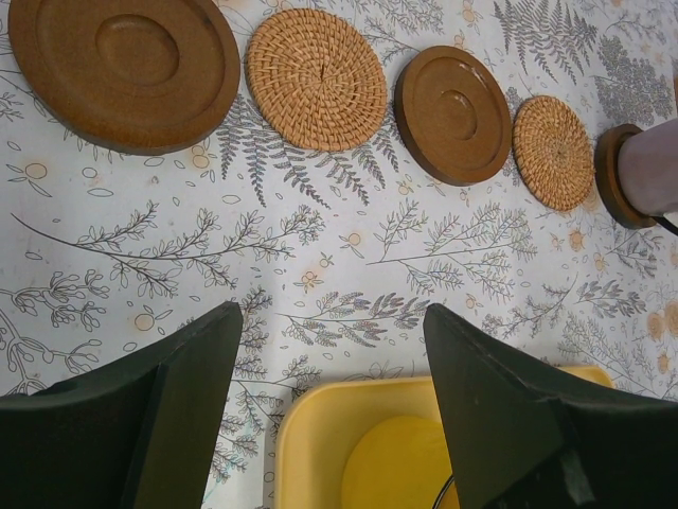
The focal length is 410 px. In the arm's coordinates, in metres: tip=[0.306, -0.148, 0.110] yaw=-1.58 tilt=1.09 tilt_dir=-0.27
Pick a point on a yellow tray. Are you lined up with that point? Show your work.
Yellow tray: pixel (331, 418)
Spot straight below the gripper: (254, 316)
Error right in the picture ≈ 0.048 m
Error up in the picture ≈ -0.060 m
Picture right, in the arm's axes = (cos(yaw), sin(yaw)) = (cos(-1.58), sin(-1.58)) = (-0.009, -1.000)
Picture up, in the arm's axes = (-sin(yaw), cos(yaw)) = (1.000, -0.009)
Move = error right · picture right + error up · picture up = 0.048 · (-0.009, -1.000) + (-0.060) · (1.000, -0.009) = (-0.060, -0.047) m
New position = tip + move = (0.306, -0.148) + (-0.060, -0.047) = (0.246, -0.195) m
Distance to move = √((-0.060)² + (-0.047)²) = 0.076 m
Lined up (within 0.02 m)? 0.076 ≥ 0.02, so no
